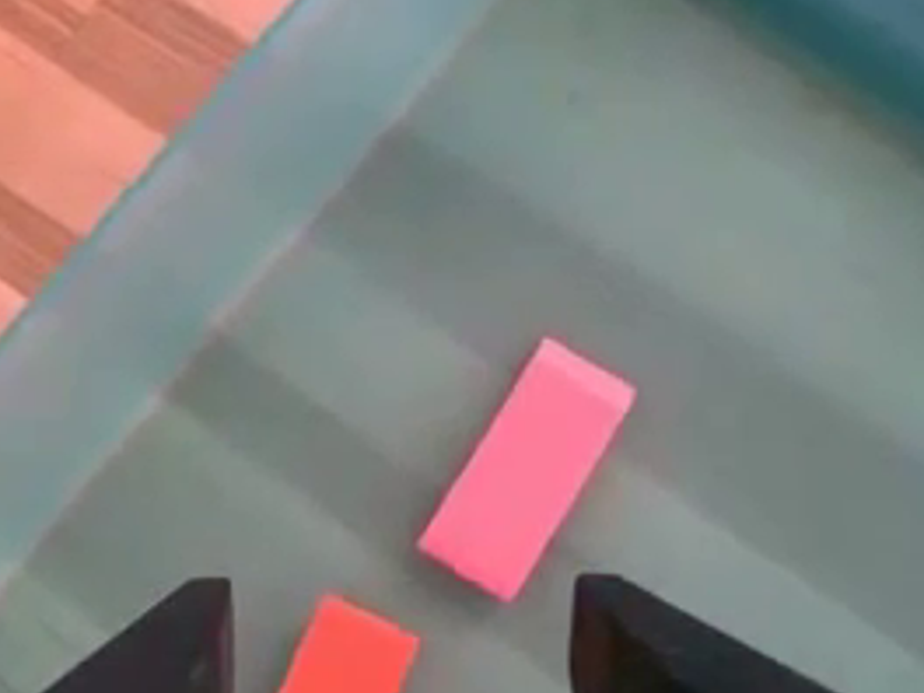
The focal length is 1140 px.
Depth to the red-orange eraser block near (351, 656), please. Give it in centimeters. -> Roughly 21.3 centimeters
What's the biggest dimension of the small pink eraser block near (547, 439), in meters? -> Roughly 0.049 meters
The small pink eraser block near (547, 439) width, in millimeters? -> Roughly 21 millimeters
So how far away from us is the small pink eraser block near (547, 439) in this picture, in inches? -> Roughly 8.7 inches
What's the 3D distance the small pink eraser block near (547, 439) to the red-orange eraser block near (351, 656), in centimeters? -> Roughly 5.6 centimeters
